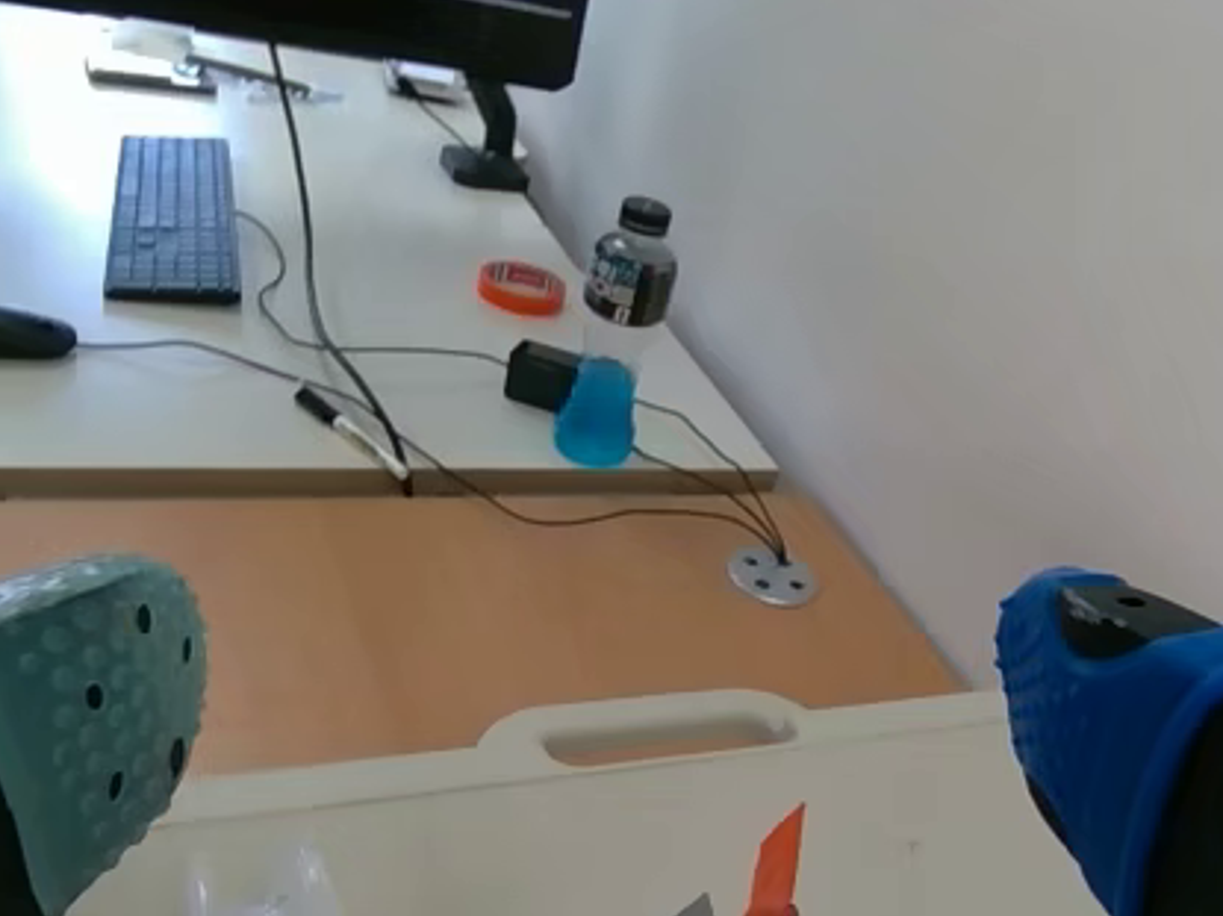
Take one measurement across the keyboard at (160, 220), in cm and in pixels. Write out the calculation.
True size: about 10.9 cm
Edge pixels: (113, 220), (234, 220)
Apparent size = 234 - 113 = 121 px
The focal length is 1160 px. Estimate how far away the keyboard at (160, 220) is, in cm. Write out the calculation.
Distance = focal length * true size / apparent size = 1160 * 10.9 / 121 = 104.5 cm
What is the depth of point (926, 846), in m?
0.42
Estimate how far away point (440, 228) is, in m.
1.30
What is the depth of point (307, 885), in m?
0.25
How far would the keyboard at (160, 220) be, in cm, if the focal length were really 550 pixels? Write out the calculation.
Distance = focal length * true size / apparent size = 550 * 10.9 / 121 = 49.5 cm
